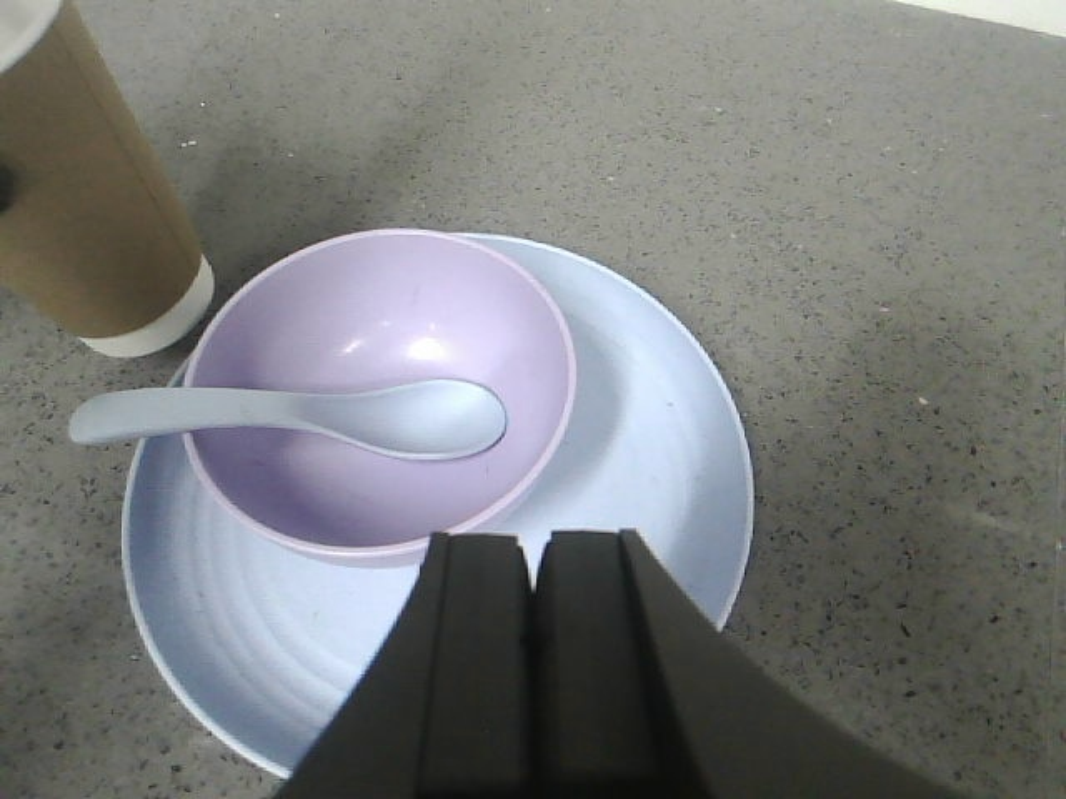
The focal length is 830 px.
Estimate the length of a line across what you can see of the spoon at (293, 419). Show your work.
Real size ≈ 15.1 cm
Endpoints: (70, 419), (505, 419)
Size in the image = 505 - 70 = 435 px
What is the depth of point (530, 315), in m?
0.31
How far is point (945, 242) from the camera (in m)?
0.40
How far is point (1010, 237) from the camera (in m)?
0.41
